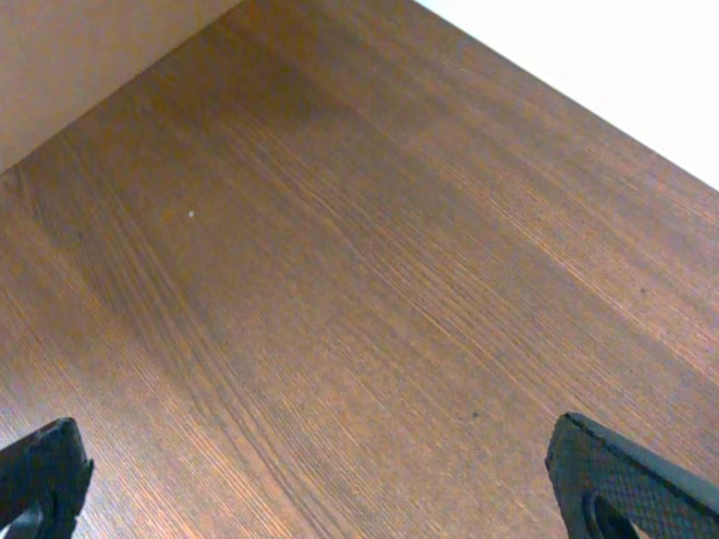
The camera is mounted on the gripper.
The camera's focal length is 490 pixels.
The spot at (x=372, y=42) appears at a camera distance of forty-nine centimetres.
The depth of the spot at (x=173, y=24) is forty-seven centimetres.
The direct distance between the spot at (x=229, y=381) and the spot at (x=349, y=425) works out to nine centimetres.
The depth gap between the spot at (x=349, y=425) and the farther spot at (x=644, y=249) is six centimetres.
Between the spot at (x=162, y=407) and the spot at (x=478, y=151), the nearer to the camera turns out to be the spot at (x=162, y=407).
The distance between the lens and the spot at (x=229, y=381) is thirty-six centimetres.
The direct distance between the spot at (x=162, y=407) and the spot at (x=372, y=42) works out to forty centimetres.
